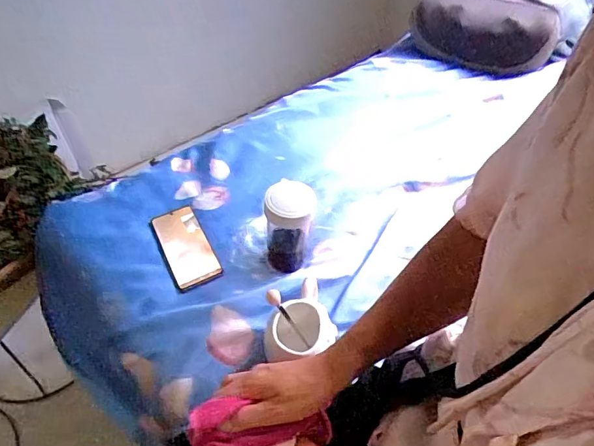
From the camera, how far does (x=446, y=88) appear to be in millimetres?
1039

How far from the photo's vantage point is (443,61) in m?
1.105

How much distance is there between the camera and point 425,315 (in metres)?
0.433

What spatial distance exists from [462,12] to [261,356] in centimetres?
95.5

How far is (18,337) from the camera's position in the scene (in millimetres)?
1009

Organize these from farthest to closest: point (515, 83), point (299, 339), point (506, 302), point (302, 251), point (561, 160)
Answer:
point (515, 83) → point (302, 251) → point (299, 339) → point (506, 302) → point (561, 160)

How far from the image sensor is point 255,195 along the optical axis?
781mm

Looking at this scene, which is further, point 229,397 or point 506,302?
point 229,397

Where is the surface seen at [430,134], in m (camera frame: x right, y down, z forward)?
(0.279, -0.186, 0.933)

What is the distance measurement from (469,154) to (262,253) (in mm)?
492

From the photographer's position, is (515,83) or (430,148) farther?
(515,83)

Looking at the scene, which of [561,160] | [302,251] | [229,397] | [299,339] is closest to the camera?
[561,160]

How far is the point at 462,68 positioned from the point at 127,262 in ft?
2.954

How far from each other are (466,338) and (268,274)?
420 millimetres

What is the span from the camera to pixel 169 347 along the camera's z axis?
1.987ft

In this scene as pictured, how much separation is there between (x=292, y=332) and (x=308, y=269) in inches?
4.30

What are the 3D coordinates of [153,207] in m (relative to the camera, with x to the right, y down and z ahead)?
(-0.252, -0.028, 0.773)

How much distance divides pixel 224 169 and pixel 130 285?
0.911ft

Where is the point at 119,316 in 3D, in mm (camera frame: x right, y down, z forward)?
(-259, 137, 641)

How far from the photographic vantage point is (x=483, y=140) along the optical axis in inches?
36.83

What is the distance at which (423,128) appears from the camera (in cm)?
93.8

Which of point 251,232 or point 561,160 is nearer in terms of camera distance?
point 561,160

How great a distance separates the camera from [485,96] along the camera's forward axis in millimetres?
990
